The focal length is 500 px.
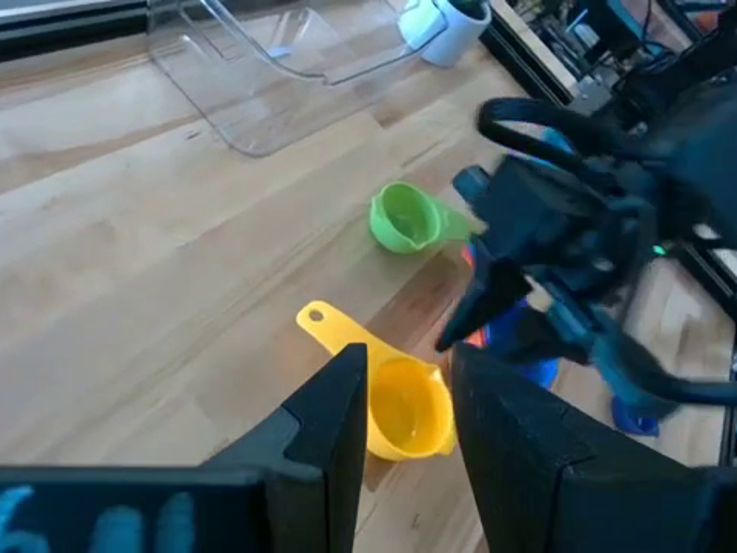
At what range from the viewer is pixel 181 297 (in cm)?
34.2

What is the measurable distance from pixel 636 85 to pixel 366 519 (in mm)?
643

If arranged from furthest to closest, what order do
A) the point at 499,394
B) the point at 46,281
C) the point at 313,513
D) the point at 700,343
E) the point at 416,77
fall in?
the point at 700,343
the point at 416,77
the point at 46,281
the point at 499,394
the point at 313,513

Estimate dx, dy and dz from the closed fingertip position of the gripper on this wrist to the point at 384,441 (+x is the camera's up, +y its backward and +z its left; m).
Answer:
(-0.092, -0.226, -0.001)

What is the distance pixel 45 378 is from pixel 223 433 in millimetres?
107

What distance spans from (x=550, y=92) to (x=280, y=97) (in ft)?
1.527

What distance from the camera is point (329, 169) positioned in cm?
47.1

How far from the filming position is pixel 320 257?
0.419 metres

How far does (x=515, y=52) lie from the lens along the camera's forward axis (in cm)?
75.3

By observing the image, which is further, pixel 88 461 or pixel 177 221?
pixel 177 221

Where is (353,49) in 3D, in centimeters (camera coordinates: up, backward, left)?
(26.3, -57.8, 1.7)

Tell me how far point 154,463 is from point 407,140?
0.407 m

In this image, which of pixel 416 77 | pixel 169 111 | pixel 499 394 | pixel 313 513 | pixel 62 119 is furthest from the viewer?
pixel 416 77

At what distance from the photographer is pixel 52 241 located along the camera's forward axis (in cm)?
31.6

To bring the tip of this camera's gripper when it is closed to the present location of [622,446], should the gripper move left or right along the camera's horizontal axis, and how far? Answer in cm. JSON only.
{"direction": "right", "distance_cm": 2.2}

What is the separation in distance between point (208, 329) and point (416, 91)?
1.343 ft

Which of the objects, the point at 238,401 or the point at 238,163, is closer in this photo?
the point at 238,401

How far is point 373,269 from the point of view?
442 mm

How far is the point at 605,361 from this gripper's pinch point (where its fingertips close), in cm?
15.5

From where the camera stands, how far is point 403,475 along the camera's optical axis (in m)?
0.364

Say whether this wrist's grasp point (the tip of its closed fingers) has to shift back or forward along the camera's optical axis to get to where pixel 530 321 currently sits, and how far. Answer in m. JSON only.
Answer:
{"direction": "forward", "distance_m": 0.164}

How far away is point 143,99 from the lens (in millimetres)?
400

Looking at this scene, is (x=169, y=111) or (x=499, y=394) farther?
(x=169, y=111)

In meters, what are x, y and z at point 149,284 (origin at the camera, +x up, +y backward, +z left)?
(-0.006, -0.335, 0.148)

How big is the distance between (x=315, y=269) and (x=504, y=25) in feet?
1.926

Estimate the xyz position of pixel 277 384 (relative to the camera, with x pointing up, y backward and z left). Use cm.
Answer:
(-7.6, -34.8, 6.4)

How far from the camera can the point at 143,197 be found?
1.186 feet
